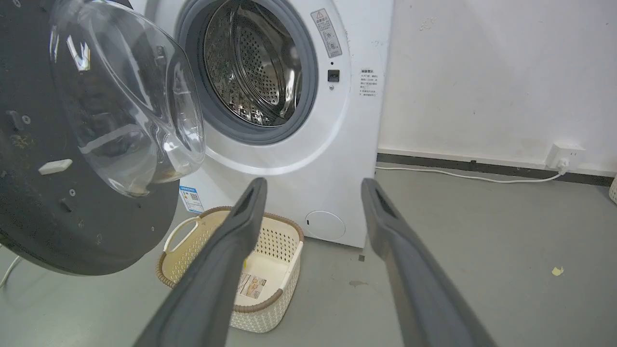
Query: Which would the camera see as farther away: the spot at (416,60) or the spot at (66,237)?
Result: spot at (416,60)
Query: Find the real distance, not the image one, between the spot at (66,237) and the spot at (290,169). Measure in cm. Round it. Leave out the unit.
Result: 42
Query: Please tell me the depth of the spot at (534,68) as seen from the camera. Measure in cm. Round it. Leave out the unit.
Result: 75
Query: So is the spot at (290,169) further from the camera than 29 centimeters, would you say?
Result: yes
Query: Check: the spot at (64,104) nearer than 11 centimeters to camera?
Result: no
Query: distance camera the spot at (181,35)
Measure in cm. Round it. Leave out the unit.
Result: 51
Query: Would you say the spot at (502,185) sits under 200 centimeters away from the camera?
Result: yes
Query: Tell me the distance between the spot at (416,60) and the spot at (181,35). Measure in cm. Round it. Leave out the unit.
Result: 75
